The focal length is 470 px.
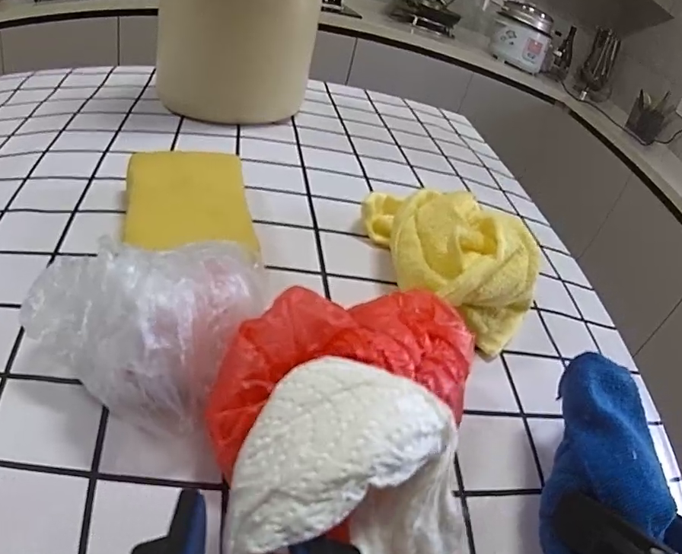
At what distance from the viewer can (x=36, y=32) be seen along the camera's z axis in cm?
117.0

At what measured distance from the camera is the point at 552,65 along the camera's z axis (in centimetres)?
185.4

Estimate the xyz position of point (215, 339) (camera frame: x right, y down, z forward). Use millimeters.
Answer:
(-38, 18, 136)

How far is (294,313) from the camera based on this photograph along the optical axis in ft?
0.46

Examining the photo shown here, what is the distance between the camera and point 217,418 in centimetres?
12.4

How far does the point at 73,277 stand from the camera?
0.12m

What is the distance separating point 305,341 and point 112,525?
8.4 centimetres

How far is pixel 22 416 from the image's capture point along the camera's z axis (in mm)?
132

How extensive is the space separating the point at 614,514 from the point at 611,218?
158.6 centimetres

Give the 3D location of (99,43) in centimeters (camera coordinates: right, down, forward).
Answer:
(-72.8, -83.4, 126.9)

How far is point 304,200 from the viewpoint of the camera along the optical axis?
285mm

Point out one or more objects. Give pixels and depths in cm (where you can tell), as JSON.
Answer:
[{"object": "crumpled white paper towel", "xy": [331, 476], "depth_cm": 9.0}, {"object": "clear plastic bag", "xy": [149, 317]}, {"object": "yellow sponge", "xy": [186, 195], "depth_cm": 21.8}, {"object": "yellow cloth", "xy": [468, 255], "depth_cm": 20.4}, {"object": "orange plastic bag", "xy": [354, 345], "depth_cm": 13.6}]

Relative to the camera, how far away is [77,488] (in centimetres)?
12.1

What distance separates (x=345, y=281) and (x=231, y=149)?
147 mm

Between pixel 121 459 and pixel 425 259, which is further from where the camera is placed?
pixel 425 259

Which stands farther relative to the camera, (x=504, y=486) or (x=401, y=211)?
(x=401, y=211)

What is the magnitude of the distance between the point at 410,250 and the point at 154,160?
14.3cm
